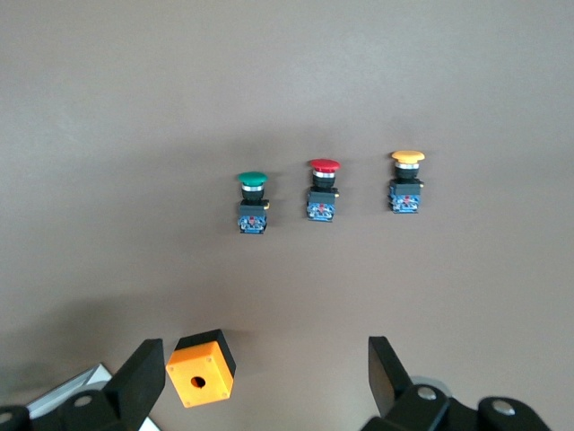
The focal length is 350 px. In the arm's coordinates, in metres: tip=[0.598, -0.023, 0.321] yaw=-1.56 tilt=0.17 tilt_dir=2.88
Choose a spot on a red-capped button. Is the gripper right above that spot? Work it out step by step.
Red-capped button: at (321, 165)
Where the gripper would land: (289, 194)
Gap right in the image ≈ 0.040 m
Gap up in the image ≈ 0.043 m
Image right, in the arm's axes = (cos(yaw), sin(yaw)) = (cos(-1.56), sin(-1.56)) = (0.011, -1.000)
Image up, in the arm's axes = (-sin(yaw), cos(yaw)) = (1.000, 0.011)
Move = gap right × image right + gap up × image up = 0.040 × (0.011, -1.000) + 0.043 × (1.000, 0.011) = (0.043, -0.040) m
Target = tip + move = (0.598, -0.023) + (0.043, -0.040) = (0.641, -0.063) m
Length of the move = √(0.043² + (-0.040)²) = 0.059 m
Lined up (within 0.02 m)? 0.059 ≥ 0.02, so no
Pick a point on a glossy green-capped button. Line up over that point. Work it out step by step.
Glossy green-capped button: at (249, 179)
Where the gripper would land: (289, 194)
Gap right in the image ≈ -0.050 m
Gap up in the image ≈ 0.026 m
Image right, in the arm's axes = (cos(yaw), sin(yaw)) = (cos(-1.56), sin(-1.56)) = (0.011, -1.000)
Image up, in the arm's axes = (-sin(yaw), cos(yaw)) = (1.000, 0.011)
Move = gap right × image right + gap up × image up = -0.050 × (0.011, -1.000) + 0.026 × (1.000, 0.011) = (0.025, 0.050) m
Target = tip + move = (0.598, -0.023) + (0.025, 0.050) = (0.623, 0.027) m
Length of the move = √(0.025² + 0.050²) = 0.056 m
Lined up to begin with (within 0.02 m)? 0.056 ≥ 0.02, so no
